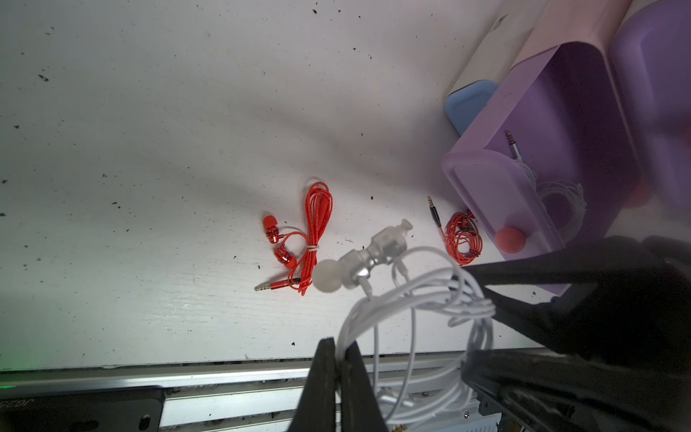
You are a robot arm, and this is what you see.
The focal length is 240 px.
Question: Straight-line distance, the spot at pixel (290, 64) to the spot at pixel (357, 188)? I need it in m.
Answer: I'd say 0.130 meters.

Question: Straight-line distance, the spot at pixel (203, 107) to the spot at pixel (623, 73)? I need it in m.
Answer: I'd say 0.332 meters.

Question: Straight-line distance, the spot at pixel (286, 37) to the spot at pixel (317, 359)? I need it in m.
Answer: I'd say 0.249 meters.

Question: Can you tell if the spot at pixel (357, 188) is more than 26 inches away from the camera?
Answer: Nope

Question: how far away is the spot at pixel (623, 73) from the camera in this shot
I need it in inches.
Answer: It's roughly 7.3 inches from the lens.

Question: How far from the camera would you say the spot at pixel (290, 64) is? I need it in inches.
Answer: I'd say 9.0 inches.

